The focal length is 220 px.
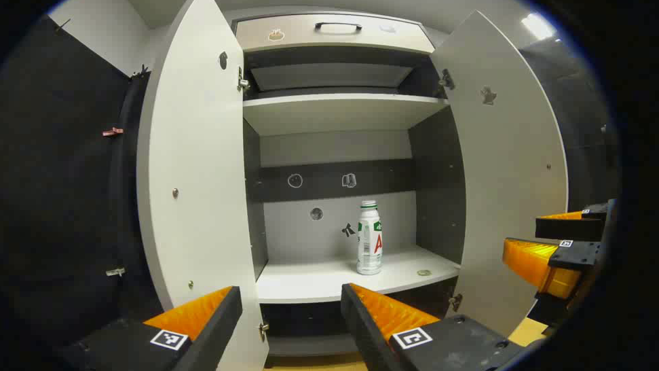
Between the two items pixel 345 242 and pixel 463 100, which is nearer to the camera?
pixel 463 100

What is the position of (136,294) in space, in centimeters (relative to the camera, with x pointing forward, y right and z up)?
(56.0, -83.4, -57.8)

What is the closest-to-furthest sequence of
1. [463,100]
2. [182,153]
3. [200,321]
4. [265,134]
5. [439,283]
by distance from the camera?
1. [200,321]
2. [182,153]
3. [463,100]
4. [439,283]
5. [265,134]

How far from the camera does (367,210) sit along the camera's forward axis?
1.683 feet

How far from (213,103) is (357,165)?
52.0cm

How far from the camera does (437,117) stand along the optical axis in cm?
52.8

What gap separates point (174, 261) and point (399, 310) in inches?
6.72

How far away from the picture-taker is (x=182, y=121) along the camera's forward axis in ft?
0.534

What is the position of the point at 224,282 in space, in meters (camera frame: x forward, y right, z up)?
(0.229, -0.128, -0.143)

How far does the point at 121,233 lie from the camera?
0.586 m

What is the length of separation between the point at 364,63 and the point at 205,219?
56.5cm

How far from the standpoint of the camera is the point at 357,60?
0.482 m

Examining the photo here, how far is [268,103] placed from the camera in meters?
0.417

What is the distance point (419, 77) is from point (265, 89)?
485mm

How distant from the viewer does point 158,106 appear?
0.398ft

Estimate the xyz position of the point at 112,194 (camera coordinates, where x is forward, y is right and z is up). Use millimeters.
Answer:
(572, -905, -46)

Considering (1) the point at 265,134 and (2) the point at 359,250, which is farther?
(1) the point at 265,134

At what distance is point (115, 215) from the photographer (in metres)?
0.576

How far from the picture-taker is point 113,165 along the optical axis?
586mm

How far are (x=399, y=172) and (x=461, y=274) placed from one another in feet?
1.393

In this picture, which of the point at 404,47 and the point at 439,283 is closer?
the point at 404,47

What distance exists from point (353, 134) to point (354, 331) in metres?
0.669

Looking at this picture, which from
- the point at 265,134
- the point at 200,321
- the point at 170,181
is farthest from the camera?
the point at 265,134
